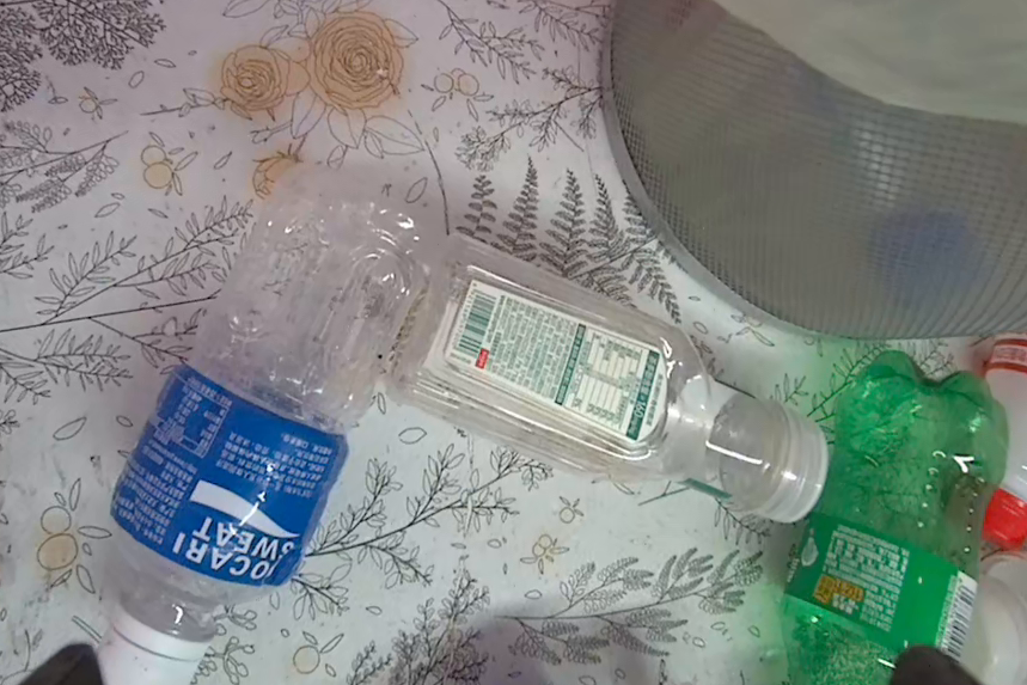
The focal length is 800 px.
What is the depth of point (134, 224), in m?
0.307
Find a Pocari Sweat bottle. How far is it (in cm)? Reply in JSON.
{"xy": [240, 452], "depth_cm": 24.1}
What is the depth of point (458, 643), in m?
0.303
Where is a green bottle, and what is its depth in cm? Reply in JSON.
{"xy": [886, 546], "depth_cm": 28.9}
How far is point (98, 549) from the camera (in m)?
0.285
